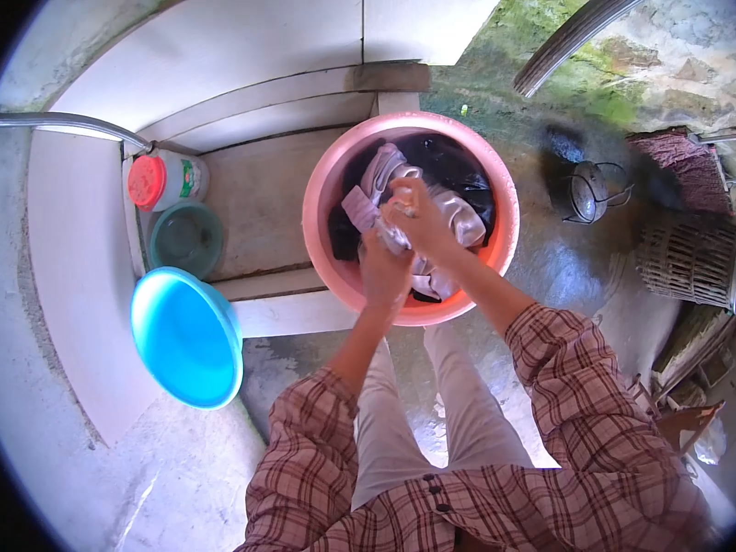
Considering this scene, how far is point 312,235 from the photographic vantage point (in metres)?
0.502

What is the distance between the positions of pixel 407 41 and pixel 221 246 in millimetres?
779

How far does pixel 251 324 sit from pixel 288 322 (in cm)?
10.4

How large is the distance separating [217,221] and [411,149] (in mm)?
641

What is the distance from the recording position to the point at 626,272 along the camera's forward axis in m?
1.034

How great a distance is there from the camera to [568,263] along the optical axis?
1033mm

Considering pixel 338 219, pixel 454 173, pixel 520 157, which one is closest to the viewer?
pixel 454 173

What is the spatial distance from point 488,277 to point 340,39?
0.522 m

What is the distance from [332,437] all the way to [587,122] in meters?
1.274

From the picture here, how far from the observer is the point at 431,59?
1.679 ft

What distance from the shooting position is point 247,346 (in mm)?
1110

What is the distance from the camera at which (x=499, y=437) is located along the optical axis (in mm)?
467

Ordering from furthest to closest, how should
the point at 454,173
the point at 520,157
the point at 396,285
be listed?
the point at 520,157, the point at 454,173, the point at 396,285

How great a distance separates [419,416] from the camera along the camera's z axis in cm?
115.3

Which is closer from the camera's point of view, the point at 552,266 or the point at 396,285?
the point at 396,285

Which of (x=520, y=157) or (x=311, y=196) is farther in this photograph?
(x=520, y=157)

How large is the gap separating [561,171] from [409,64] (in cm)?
85.8

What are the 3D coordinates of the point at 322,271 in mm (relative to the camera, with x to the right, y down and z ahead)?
(-83, -8, 513)

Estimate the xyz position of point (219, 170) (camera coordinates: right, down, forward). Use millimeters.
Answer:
(-489, -331, 783)

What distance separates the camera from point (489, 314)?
1.101 ft

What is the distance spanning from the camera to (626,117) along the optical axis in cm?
59.0

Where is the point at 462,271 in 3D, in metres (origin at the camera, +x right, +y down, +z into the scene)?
(0.117, -0.006, 0.340)

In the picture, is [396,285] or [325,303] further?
[325,303]
